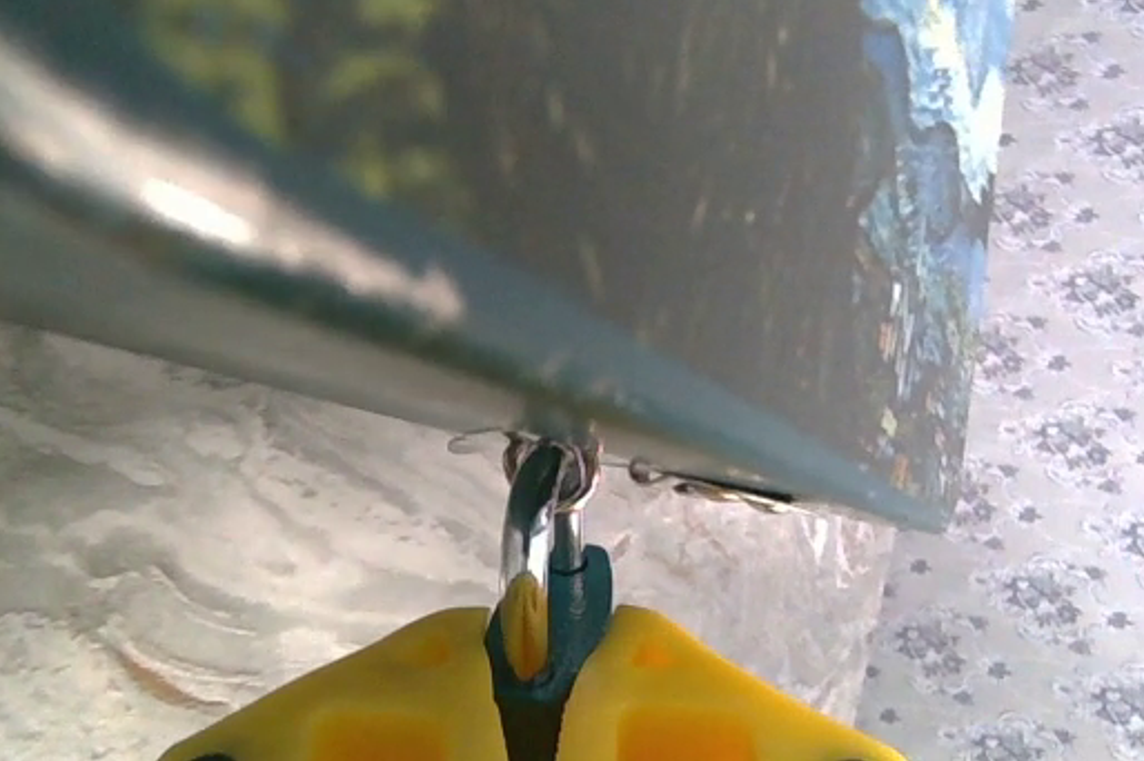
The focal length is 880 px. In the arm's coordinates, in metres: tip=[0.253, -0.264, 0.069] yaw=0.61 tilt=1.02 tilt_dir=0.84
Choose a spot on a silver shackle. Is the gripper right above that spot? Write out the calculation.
Silver shackle: pixel (530, 512)
Where the gripper would land: (195, 536)
Offset right in the image ≈ -0.005 m (as if seen from straight overhead; perspective puts the point's pixel right of the landing spot)
Offset up in the image ≈ 0.021 m
Image right, in the arm's axes = (cos(yaw), sin(yaw)) = (cos(0.61), sin(0.61)) = (0.820, 0.573)
Image up, in the arm's axes = (-sin(yaw), cos(yaw)) = (-0.573, 0.820)
Move = offset right × image right + offset up × image up = -0.005 × (0.820, 0.573) + 0.021 × (-0.573, 0.820) = (-0.016, 0.014) m
Goal = tip + move = (0.253, -0.264) + (-0.016, 0.014) = (0.237, -0.250) m
Length of the move = √((-0.016)² + 0.014²) = 0.021 m
Lined up (within 0.02 m)? 0.021 ≥ 0.02, so no
